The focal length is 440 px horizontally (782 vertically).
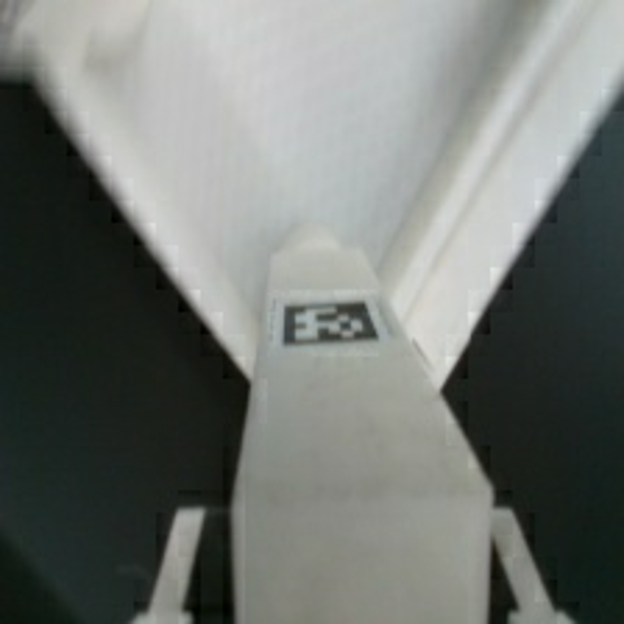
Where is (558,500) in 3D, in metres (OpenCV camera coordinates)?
(0.118, 0.053, 0.215)

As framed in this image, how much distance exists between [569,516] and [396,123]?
0.461 ft

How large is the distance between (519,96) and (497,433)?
91 mm

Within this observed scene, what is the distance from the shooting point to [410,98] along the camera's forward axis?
180mm

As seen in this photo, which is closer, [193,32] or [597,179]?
[193,32]

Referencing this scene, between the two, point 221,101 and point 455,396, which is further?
point 455,396

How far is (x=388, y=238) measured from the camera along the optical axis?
188mm

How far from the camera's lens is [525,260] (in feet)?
0.644

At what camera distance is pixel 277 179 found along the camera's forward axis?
180mm

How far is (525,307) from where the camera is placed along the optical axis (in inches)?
7.85

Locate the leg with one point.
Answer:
[341,419]

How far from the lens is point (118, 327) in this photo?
0.600ft

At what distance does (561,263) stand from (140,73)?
184 mm

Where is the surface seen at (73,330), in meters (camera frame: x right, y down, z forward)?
(-0.099, 0.005, 0.181)

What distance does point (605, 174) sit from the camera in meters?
0.195

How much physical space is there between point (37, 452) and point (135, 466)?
0.040m

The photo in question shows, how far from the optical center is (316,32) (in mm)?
173
